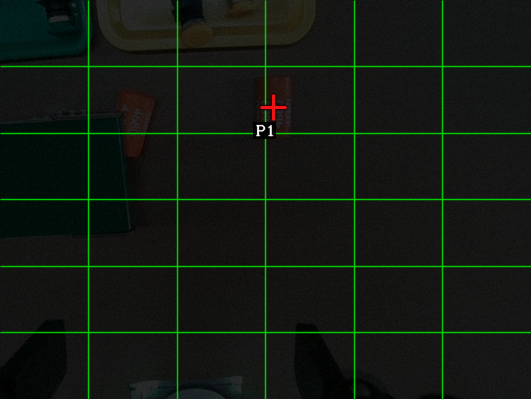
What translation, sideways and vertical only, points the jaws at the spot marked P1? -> Go 0.095 m right and 0.125 m up.
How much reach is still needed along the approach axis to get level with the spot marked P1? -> About 0.350 m along the axis.
